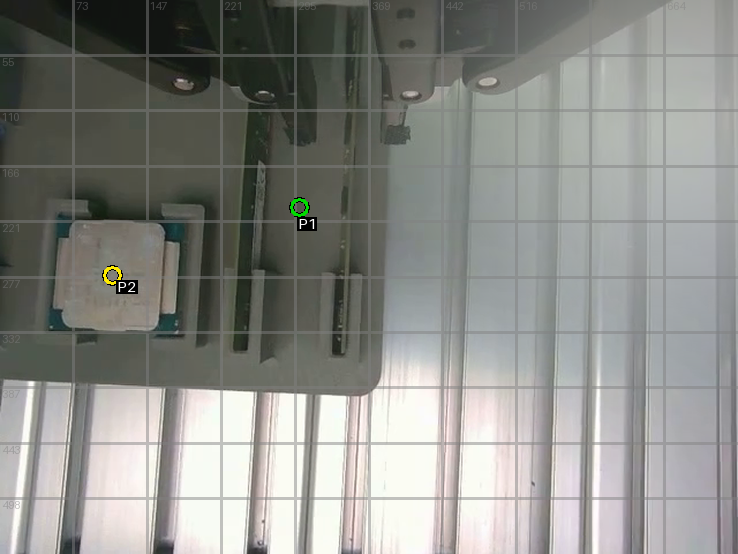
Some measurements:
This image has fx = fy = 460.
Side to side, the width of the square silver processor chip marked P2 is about 4 cm.
